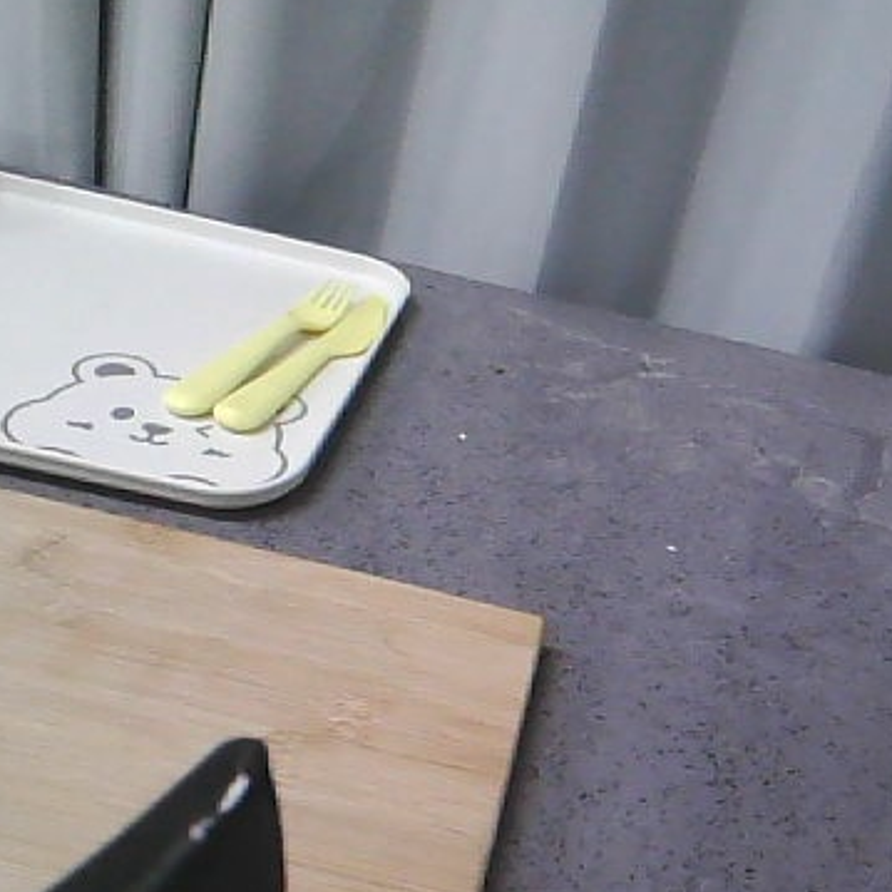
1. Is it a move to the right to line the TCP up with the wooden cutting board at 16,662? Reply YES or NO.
NO
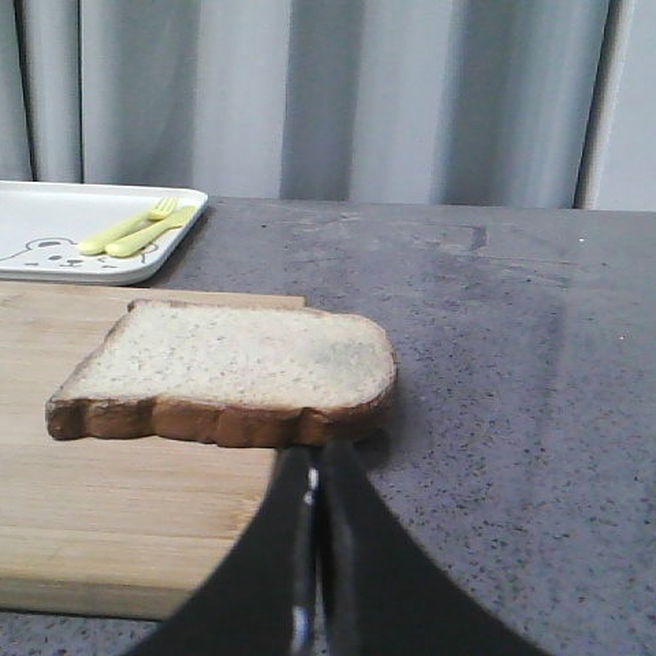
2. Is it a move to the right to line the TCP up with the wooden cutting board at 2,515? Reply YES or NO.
NO
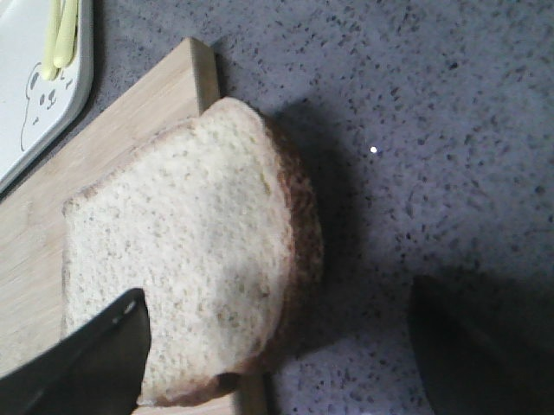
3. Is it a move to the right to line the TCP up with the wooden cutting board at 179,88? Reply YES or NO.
NO
